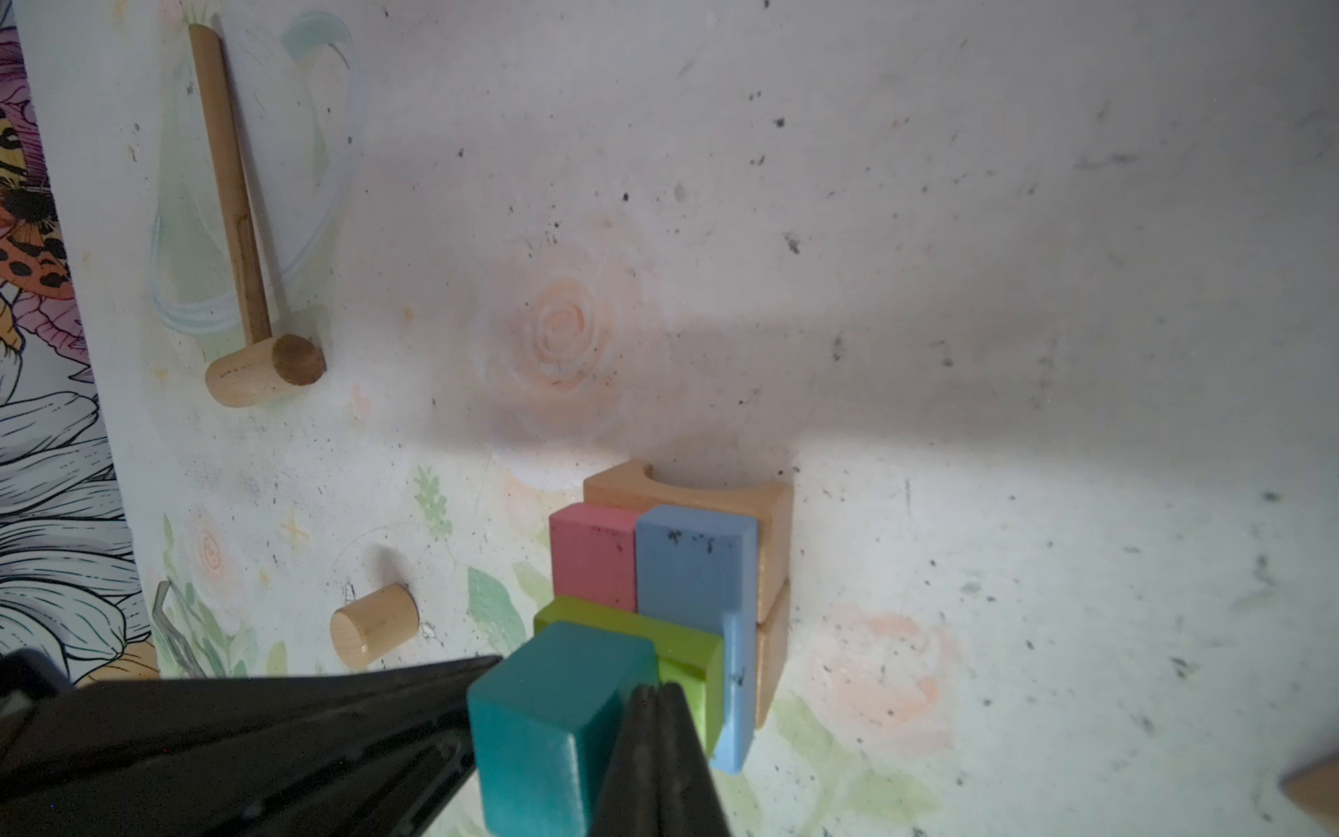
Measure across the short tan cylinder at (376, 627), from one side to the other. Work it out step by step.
Actual size ≈ 2.9 cm
Edges: (360, 598), (389, 651)
Apparent size = √((389 − 360)² + (651 − 598)²) = 60 px
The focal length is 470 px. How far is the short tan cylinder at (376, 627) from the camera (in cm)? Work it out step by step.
Depth = focal length × actual size ÷ apparent size = 470 × 2.9 ÷ 60 = 22.7 cm
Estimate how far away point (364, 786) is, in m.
0.10
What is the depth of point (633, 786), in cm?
6.8
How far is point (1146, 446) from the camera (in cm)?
10.7
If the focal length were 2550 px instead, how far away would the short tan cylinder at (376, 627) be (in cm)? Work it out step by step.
Depth = focal length × actual size ÷ apparent size = 2550 × 2.9 ÷ 60 = 123.2 cm
